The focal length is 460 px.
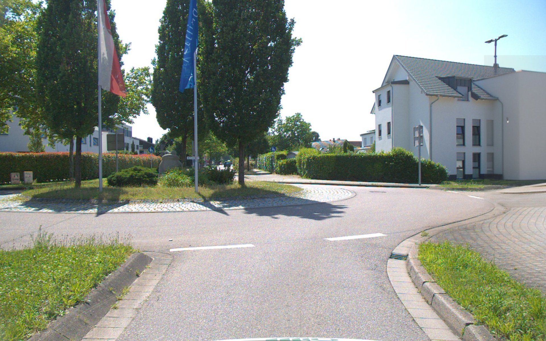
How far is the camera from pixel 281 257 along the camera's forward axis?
755 centimetres

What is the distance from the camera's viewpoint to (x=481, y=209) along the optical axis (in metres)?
14.5

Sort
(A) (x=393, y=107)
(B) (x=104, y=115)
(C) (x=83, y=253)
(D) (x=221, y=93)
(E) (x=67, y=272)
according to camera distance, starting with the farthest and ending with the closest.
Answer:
(A) (x=393, y=107) > (B) (x=104, y=115) > (D) (x=221, y=93) > (C) (x=83, y=253) > (E) (x=67, y=272)

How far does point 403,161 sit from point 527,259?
27.7m

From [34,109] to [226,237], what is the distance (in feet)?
88.1

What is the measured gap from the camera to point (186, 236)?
9.55 m

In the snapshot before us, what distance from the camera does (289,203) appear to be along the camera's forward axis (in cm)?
1554

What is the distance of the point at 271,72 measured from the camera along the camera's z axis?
18174 millimetres

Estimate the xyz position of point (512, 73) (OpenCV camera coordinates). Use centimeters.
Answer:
(2501, -955, 4893)

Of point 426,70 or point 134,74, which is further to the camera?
point 426,70

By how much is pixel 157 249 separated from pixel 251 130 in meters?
10.4

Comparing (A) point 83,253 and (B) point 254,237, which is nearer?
(A) point 83,253

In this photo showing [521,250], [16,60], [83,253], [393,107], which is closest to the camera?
[83,253]

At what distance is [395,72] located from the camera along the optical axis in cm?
4519

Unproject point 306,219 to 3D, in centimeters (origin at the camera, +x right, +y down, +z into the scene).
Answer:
(76, 129, 1195)

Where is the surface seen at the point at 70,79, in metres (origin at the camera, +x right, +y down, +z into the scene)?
(-8.13, -3.31, 18.07)

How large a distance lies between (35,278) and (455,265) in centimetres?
522

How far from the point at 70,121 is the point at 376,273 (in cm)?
1612

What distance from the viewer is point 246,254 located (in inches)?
306

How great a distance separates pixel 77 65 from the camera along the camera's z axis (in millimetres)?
19289

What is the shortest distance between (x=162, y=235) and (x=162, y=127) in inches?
635

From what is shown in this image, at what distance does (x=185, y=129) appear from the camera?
25186 millimetres

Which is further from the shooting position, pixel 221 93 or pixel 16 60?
pixel 16 60
